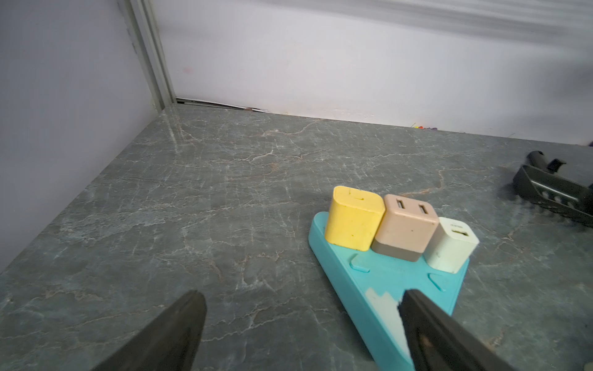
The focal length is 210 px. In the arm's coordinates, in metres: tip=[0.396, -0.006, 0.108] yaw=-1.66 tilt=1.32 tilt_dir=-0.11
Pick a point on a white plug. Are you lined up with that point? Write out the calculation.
White plug: at (454, 242)
Spot straight below the gripper: (287, 354)
Error right in the picture ≈ 0.125 m
Error up in the picture ≈ 0.055 m
Picture right, in the arm's axes = (cos(yaw), sin(yaw)) = (cos(-1.66), sin(-1.66)) = (-0.089, -0.996)
Picture up, in the arm's axes = (-sin(yaw), cos(yaw)) = (0.996, -0.089)
Move = error right · picture right + error up · picture up = 0.125 · (-0.089, -0.996) + 0.055 · (0.996, -0.089) = (0.044, -0.129) m
New position = tip + move = (0.396, -0.006) + (0.044, -0.129) = (0.440, -0.135) m
Length of the move = √(0.044² + (-0.129)²) = 0.136 m
Lined up (within 0.02 m)? 0.136 ≥ 0.02, so no
